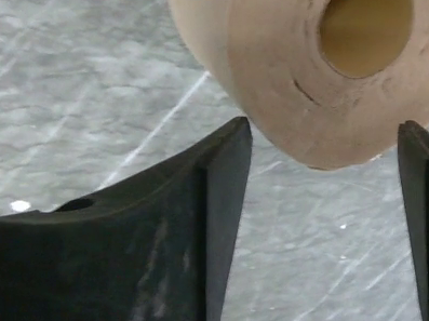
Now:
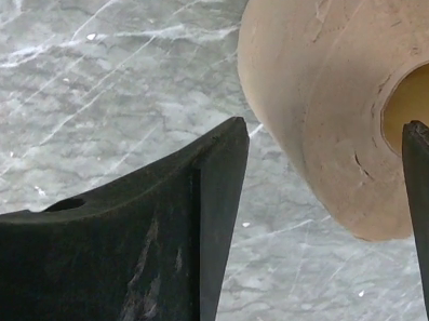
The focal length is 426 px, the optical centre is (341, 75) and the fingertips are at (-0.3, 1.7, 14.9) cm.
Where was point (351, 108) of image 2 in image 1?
[279, 27]
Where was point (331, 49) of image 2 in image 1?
out of view
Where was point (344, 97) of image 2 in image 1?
[270, 17]
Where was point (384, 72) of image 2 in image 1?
out of view
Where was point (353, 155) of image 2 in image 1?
[292, 80]
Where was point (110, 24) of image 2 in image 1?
out of view
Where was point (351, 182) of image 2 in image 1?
[295, 109]
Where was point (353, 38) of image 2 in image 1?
out of view
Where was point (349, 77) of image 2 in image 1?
out of view
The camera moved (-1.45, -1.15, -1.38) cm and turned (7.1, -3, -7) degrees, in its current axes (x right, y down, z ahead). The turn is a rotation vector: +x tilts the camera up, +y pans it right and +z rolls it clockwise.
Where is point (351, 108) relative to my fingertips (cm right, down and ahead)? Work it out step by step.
In image 1: (279, 27)
Lens distortion: small
Corrected for the turn = (279, 27) rotated by (-7.1, 3, 7) degrees = (305, 74)
Parallax in x = 305 - 351 = -46 px
Pixels from centre = 305 - 341 = -36 px
Depth = (focal length * move right - pixels from centre * move ahead) / parallax = (426 * (-1.45) - (-36) * (-1.38)) / (-46) = (-617.7 - 49.68) / (-46) = -667.38 / (-46) = 14.5 cm
Right of the camera = (x - centre x) * depth / focal length = (351 - 341) * 14.5 / 426 = 0.3 cm
Down from the camera = (y - centre y) * depth / focal length = (108 - 75) * 14.5 / 426 = 1.1 cm
From the fingertips = (right, down, depth) - fingertips = (0.3, 1.1, 14.5) - (-0.3, 1.7, 14.9) = (0.6, -0.6, -0.4) cm
Would closing now pinch that exact spot? yes
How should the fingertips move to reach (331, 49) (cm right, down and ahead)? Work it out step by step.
In image 1: out of view, so can't triangulate
Depth by eye: about 14.0 cm
Right of the camera = (x - centre x) * depth / focal length = (331 - 341) * 14.0 / 426 = -0.3 cm
Down from the camera = (y - centre y) * depth / focal length = (49 - 75) * 14.0 / 426 = -0.9 cm
From the fingertips = (right, down, depth) - fingertips = (-0.3, -0.9, 14.0) - (-0.3, 1.7, 14.9) = (0.0, -2.6, -0.9) cm
Would closing now pinch that exact spot? no
